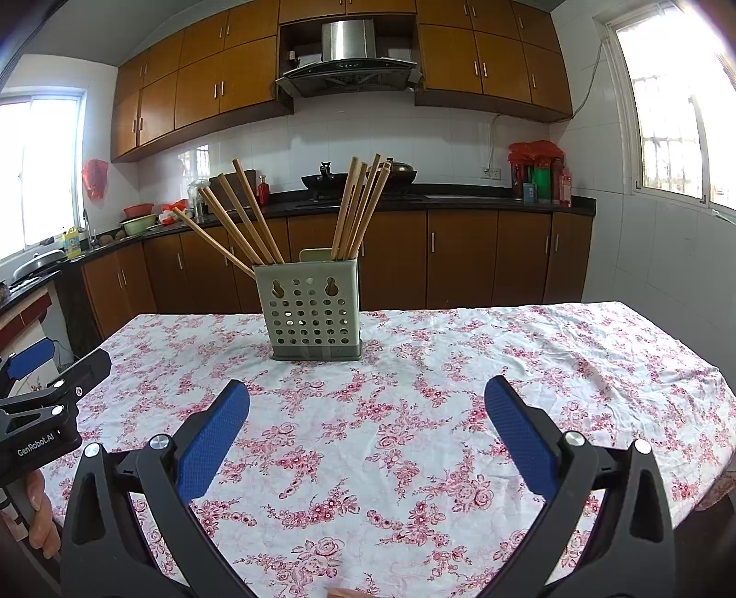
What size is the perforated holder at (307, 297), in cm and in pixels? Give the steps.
Actual span ≈ 15.4 cm
Edges: (304, 249), (310, 359)
Span in pixels = √((310 − 304)² + (359 − 249)²) = 110 px
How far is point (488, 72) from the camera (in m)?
1.244
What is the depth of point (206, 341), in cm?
43.5
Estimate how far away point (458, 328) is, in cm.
45.5
